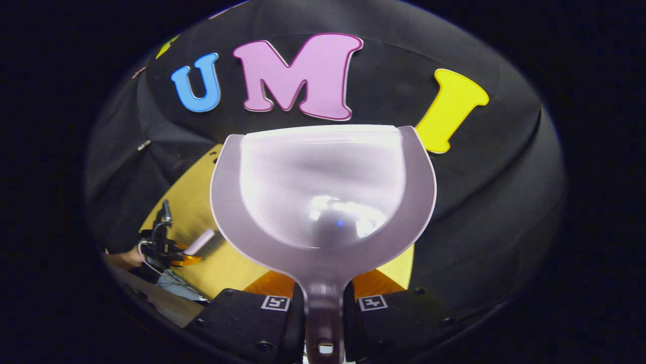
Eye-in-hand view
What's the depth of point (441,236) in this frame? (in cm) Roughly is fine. 50cm
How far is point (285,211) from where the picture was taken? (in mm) 164mm
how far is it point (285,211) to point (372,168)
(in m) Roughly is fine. 0.10m
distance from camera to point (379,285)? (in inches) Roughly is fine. 3in
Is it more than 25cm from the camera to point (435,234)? yes
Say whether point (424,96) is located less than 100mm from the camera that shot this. no
